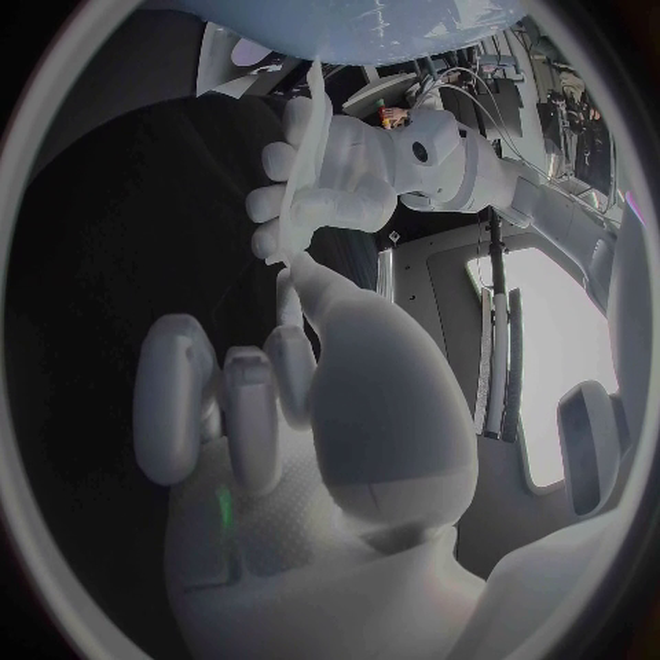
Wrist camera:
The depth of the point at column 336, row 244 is 1426 mm.
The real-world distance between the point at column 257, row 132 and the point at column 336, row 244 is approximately 879 mm.
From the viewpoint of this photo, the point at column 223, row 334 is 507 mm away.
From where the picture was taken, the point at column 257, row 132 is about 710 mm away.
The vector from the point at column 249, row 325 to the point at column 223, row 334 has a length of 107 mm.
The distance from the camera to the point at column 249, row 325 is 599 mm.
